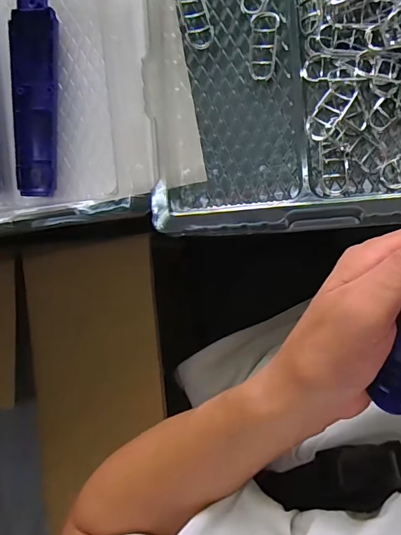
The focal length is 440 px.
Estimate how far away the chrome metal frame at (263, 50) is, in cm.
34.6
